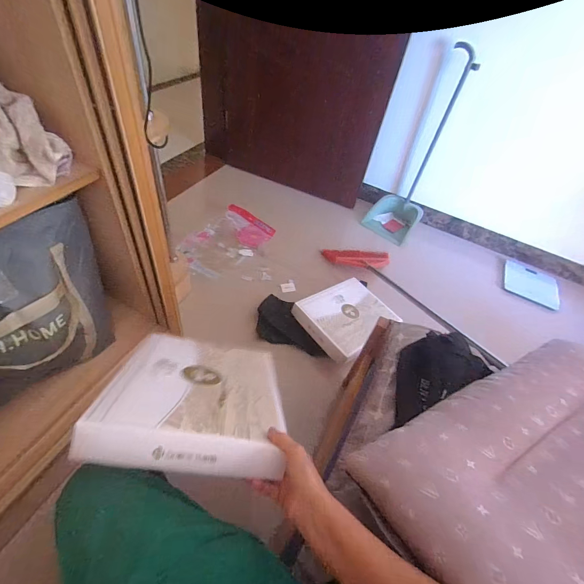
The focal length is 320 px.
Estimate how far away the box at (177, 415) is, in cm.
59.0
